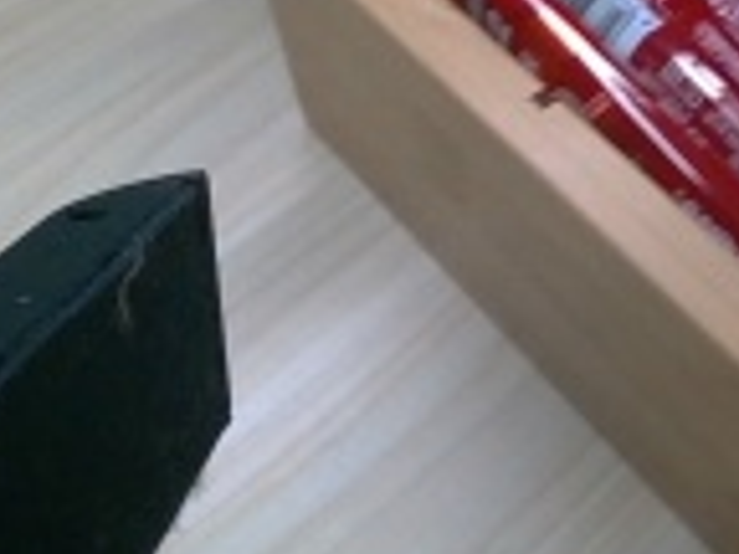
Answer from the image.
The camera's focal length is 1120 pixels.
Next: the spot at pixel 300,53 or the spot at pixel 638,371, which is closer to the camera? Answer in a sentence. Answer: Comparing how far the spot at pixel 300,53 and the spot at pixel 638,371 are from the camera, the nearer is the spot at pixel 638,371.
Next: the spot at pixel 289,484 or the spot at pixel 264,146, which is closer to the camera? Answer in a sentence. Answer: Comparing how far the spot at pixel 289,484 and the spot at pixel 264,146 are from the camera, the nearer is the spot at pixel 289,484.
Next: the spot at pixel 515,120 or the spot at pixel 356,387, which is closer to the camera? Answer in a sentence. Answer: Comparing how far the spot at pixel 515,120 and the spot at pixel 356,387 are from the camera, the nearer is the spot at pixel 515,120.
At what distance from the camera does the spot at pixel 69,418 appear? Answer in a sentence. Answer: The distance from the camera to the spot at pixel 69,418 is 7.9 cm.
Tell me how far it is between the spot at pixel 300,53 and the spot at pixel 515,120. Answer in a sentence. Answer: The direct distance between the spot at pixel 300,53 and the spot at pixel 515,120 works out to 8.4 cm.
